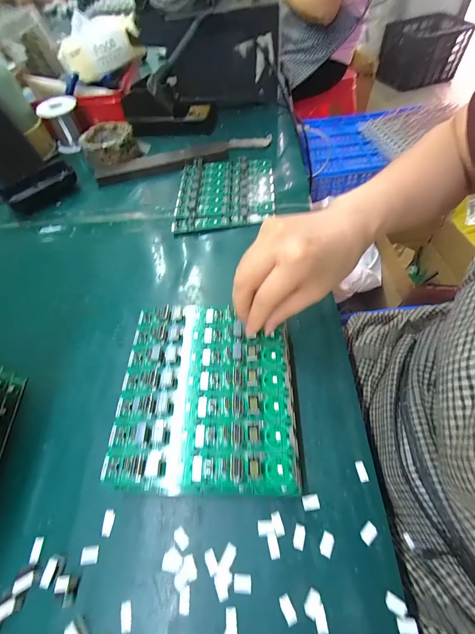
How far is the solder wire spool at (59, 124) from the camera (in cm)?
50.9
